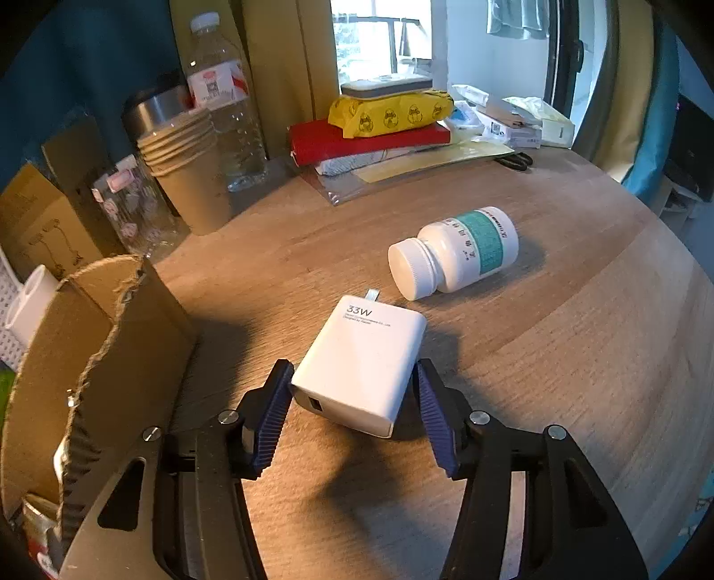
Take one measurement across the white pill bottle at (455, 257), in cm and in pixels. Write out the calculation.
True span ≈ 4.0 cm
Edges: (440, 220), (468, 286)
Apparent span = √((468 - 440)² + (286 - 220)²) = 72 px
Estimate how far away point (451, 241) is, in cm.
14.1
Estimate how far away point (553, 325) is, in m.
0.142
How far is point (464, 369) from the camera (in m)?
0.136
